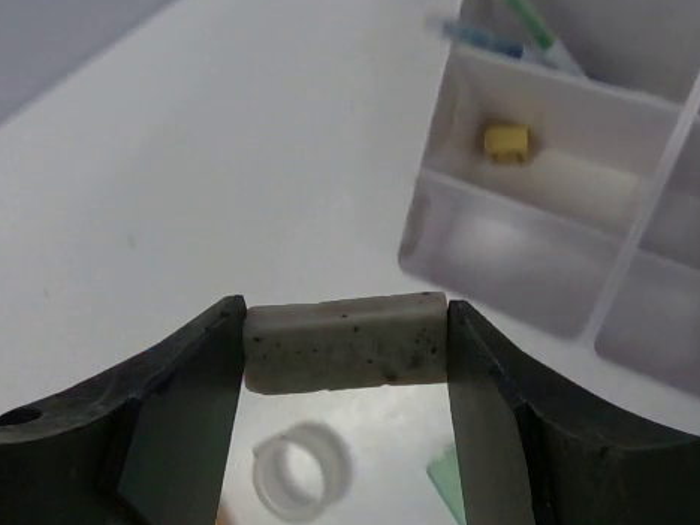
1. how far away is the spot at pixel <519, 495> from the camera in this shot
about 7.5 cm
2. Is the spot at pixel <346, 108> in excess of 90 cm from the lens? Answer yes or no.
no
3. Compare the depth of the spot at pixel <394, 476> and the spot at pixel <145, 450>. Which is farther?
the spot at pixel <394, 476>
